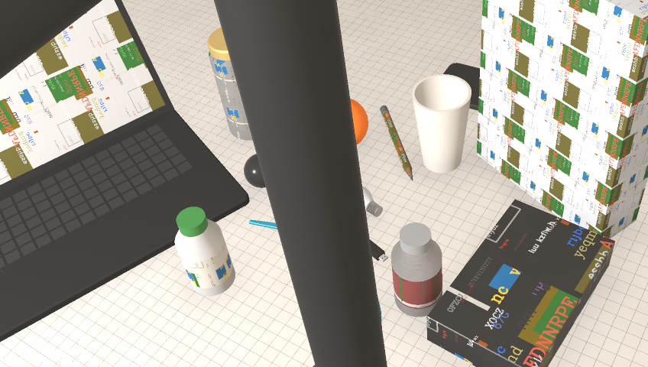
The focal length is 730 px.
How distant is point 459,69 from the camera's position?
1.008m

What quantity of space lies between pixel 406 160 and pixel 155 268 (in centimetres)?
32.5

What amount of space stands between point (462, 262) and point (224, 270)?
0.257 metres

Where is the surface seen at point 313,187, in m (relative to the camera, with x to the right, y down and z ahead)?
(-0.005, 0.002, 0.357)

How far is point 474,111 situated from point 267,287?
369mm

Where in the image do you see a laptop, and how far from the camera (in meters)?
[93, 167], 0.951 meters

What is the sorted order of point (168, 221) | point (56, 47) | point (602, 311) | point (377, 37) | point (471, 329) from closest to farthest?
point (471, 329) → point (602, 311) → point (168, 221) → point (56, 47) → point (377, 37)

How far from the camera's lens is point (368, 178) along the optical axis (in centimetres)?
89.6

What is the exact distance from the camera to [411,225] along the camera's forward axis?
70.3 centimetres

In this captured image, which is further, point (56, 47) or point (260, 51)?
point (56, 47)

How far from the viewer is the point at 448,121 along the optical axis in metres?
0.818

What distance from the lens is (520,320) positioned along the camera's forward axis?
684mm

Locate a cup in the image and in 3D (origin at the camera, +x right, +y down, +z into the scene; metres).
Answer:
(442,125), at (0.133, -0.066, 0.821)

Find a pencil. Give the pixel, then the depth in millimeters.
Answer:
[396,141], 922 millimeters

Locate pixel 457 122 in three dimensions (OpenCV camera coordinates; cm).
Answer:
(15.0, -6.8, 82.4)

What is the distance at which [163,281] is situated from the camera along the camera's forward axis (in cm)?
82.3

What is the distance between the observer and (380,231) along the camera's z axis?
0.835 meters

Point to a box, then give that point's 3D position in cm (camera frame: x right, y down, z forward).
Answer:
(520, 290), at (19.0, 10.4, 70.7)

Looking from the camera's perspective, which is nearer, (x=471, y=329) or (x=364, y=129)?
(x=471, y=329)

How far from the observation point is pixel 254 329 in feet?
2.506

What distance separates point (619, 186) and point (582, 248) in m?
0.072
